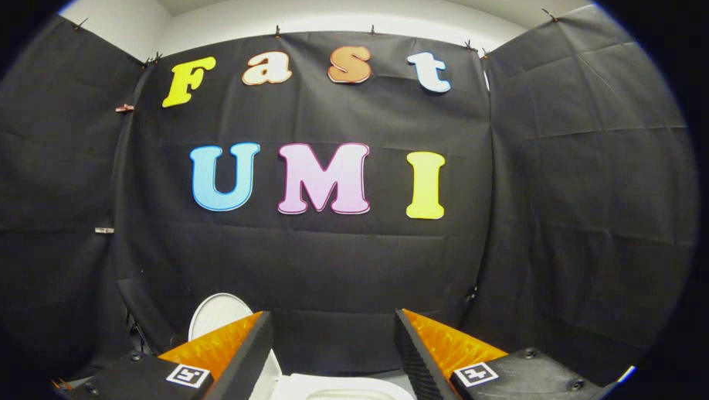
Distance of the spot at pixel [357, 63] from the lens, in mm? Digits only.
1037
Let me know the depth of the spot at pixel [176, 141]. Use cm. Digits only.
95.2
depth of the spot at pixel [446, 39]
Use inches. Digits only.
41.9
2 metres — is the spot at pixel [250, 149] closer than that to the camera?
Yes
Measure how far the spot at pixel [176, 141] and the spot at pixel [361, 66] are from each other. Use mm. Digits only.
989
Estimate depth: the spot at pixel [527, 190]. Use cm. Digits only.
83.4
